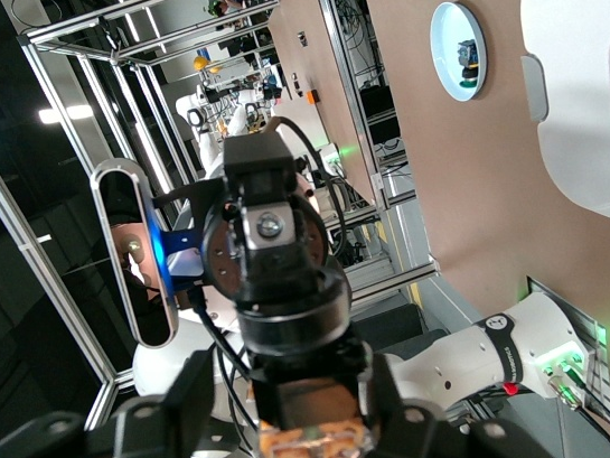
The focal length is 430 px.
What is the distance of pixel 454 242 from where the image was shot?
119.8 cm

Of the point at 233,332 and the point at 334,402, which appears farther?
the point at 233,332

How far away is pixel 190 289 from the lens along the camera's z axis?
0.276 m

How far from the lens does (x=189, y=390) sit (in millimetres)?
131

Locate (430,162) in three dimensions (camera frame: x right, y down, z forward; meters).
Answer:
(0.342, -0.180, 1.166)

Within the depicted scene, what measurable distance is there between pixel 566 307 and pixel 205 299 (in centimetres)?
71.5

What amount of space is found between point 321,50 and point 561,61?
1867 millimetres

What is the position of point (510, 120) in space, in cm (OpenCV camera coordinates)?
(35.2, -18.6, 72.1)

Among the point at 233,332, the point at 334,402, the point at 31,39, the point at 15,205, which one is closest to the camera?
the point at 334,402

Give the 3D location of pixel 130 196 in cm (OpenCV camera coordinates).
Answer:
(-9.6, -1.8, 24.0)

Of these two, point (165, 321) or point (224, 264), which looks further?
point (165, 321)

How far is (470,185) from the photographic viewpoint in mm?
968

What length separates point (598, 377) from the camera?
733 mm

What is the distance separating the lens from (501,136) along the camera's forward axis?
766 millimetres

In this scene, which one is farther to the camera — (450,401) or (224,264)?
(450,401)

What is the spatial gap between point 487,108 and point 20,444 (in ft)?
2.735

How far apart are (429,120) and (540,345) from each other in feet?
1.921

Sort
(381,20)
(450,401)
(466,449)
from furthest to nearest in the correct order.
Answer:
(381,20), (450,401), (466,449)

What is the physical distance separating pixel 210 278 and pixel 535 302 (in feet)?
2.414

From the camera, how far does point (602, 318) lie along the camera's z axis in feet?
2.190

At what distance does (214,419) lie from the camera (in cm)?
63.0

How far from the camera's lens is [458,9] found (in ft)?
2.378

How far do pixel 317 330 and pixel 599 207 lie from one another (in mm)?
337
